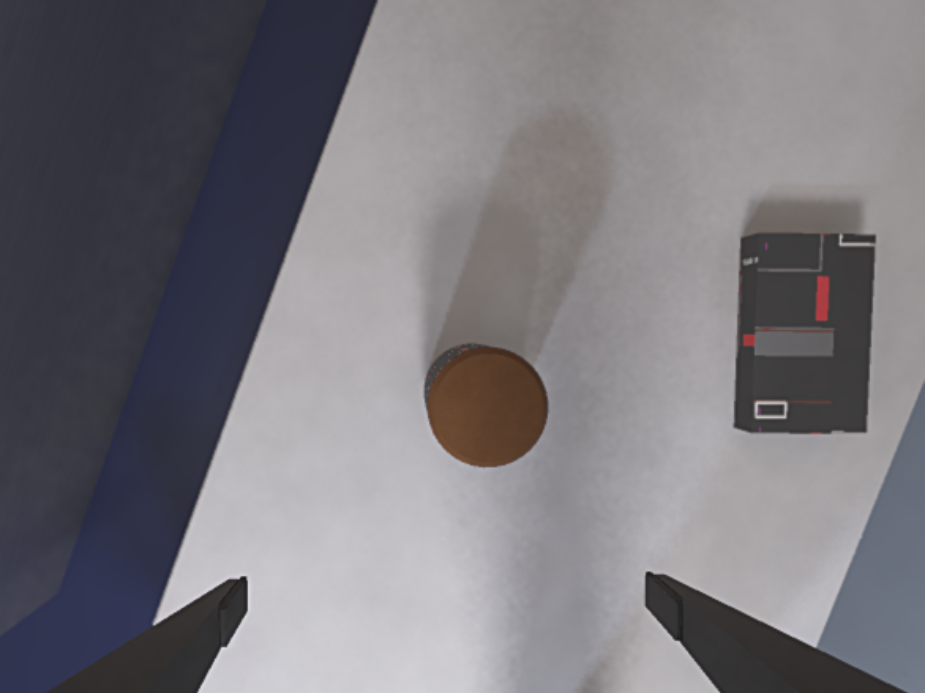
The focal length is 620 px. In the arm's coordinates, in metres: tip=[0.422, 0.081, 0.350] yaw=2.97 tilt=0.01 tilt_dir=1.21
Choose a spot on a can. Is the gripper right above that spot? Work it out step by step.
Can: pixel (485, 404)
Spot straight below the gripper: (422, 419)
Error right in the picture ≈ 0.036 m
Error up in the picture ≈ 0.023 m
Picture right, in the arm's axes = (cos(yaw), sin(yaw)) = (cos(2.97), sin(2.97)) = (-0.985, 0.171)
Picture up, in the arm's axes = (-sin(yaw), cos(yaw)) = (-0.171, -0.985)
Move = error right * picture right + error up * picture up = 0.036 * (-0.985, 0.171) + 0.023 * (-0.171, -0.985) = (-0.039, -0.016) m
New position = tip + move = (0.422, 0.081) + (-0.039, -0.016) = (0.383, 0.065) m
Length of the move = sqrt((-0.039)^2 + (-0.016)^2) = 0.042 m
Lined up (within 0.02 m)? 0.042 >= 0.02, so no
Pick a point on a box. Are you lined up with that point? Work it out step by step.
Box: pixel (804, 333)
Spot straight below the gripper: (422, 419)
Error right in the picture ≈ 0.282 m
Error up in the picture ≈ 0.065 m
Picture right, in the arm's axes = (cos(yaw), sin(yaw)) = (cos(2.97), sin(2.97)) = (-0.985, 0.171)
Picture up, in the arm's axes = (-sin(yaw), cos(yaw)) = (-0.171, -0.985)
Move = error right * picture right + error up * picture up = 0.282 * (-0.985, 0.171) + 0.065 * (-0.171, -0.985) = (-0.289, -0.016) m
New position = tip + move = (0.422, 0.081) + (-0.289, -0.016) = (0.133, 0.065) m
Length of the move = sqrt((-0.289)^2 + (-0.016)^2) = 0.289 m
Lined up (within 0.02 m)? 0.289 >= 0.02, so no
